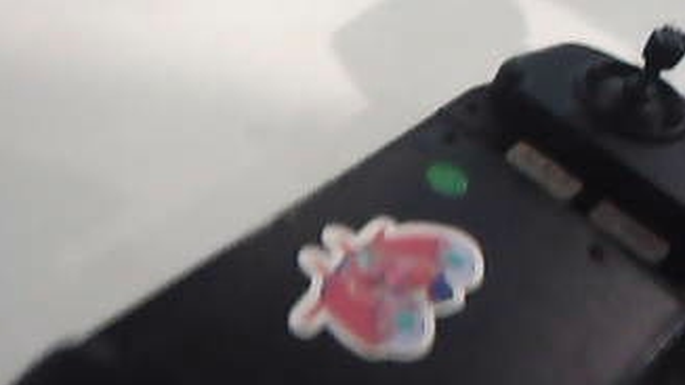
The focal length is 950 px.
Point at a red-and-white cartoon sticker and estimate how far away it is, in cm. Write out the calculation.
Pixel: (393, 276)
Edges: (308, 275), (463, 301)
Size in pixels = √((463 − 308)² + (301 − 275)²) = 157 px
Physical size ≈ 3.5 cm
Depth = focal length × physical size / size in pixels = 950 × 3.5 / 157 = 21.2 cm
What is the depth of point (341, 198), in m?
0.219
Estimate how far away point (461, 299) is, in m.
0.210
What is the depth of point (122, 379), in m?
0.166
